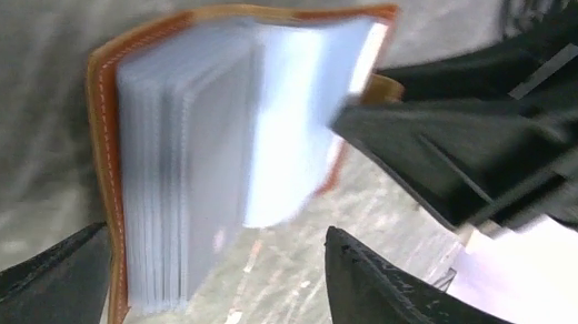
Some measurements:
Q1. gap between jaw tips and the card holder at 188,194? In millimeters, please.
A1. 19 millimeters from the fingertips.

